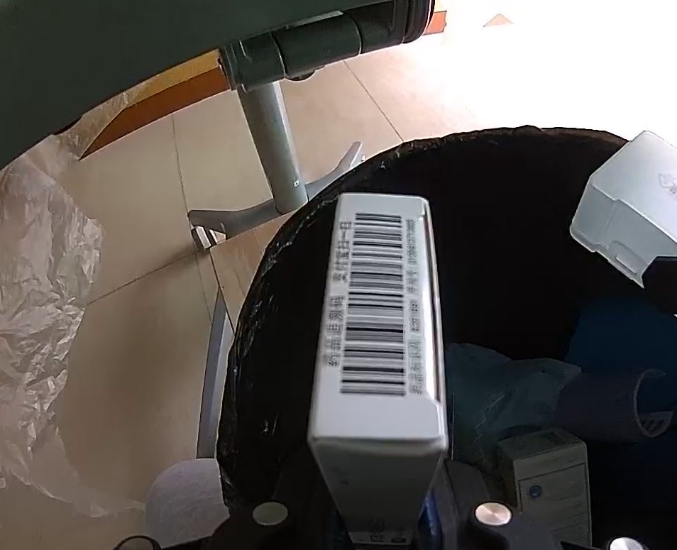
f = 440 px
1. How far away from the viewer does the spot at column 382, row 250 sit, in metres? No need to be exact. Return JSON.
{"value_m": 0.07}
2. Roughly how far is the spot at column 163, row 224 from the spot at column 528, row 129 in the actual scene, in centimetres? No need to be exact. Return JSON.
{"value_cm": 104}
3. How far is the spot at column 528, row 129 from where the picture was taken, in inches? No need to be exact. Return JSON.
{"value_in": 7}
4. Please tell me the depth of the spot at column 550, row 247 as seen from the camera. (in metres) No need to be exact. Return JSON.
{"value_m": 0.21}
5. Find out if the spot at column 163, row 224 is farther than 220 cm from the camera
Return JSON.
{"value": false}
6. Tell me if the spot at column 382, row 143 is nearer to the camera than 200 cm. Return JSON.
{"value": true}
